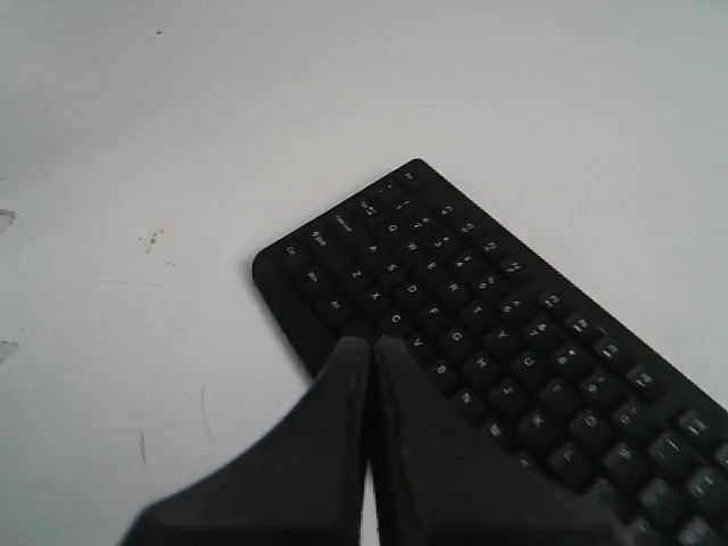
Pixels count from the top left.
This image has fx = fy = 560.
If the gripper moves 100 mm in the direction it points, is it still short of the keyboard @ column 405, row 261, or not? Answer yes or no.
yes
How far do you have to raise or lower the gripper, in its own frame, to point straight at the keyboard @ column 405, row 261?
47 mm down
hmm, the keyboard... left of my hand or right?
right
